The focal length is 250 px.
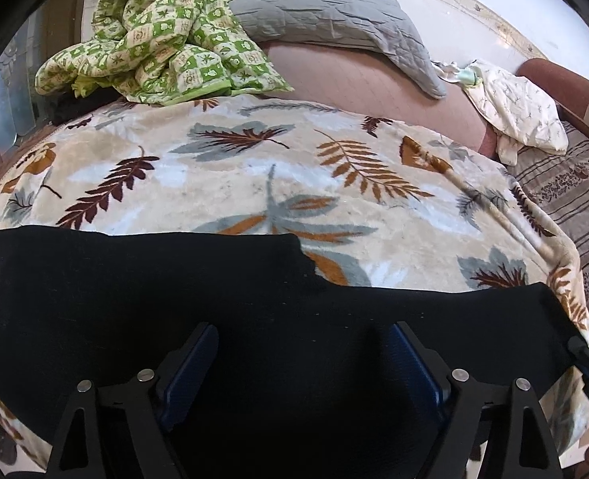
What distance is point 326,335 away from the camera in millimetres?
113

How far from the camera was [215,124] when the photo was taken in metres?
0.328

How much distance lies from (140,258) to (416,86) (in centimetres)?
62.8

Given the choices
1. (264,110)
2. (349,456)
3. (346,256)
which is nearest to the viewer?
(349,456)

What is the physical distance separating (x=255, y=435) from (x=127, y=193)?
23.4 centimetres

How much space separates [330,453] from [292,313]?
0.235 feet

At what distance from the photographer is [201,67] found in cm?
36.9

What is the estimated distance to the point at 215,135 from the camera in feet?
0.997

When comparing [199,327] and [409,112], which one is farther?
[409,112]

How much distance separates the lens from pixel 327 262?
7.06 inches

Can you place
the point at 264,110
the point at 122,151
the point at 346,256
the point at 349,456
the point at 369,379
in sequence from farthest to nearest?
the point at 264,110 → the point at 122,151 → the point at 346,256 → the point at 369,379 → the point at 349,456

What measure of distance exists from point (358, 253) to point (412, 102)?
499 millimetres

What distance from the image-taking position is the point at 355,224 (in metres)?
0.213

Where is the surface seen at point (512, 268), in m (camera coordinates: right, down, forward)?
(0.228, 0.026, 0.183)

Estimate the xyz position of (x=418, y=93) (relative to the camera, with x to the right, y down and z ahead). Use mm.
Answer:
(289, -354, 458)

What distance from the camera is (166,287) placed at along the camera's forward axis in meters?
0.116

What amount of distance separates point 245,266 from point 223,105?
0.362 m

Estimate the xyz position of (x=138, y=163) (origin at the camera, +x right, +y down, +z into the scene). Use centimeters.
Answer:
(-18.4, -9.3, 24.0)

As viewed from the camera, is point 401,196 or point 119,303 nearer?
point 119,303

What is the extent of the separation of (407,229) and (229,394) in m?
0.206

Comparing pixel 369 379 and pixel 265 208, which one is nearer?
pixel 369 379

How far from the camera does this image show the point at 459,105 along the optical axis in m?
0.424

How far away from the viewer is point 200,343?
9.0 centimetres
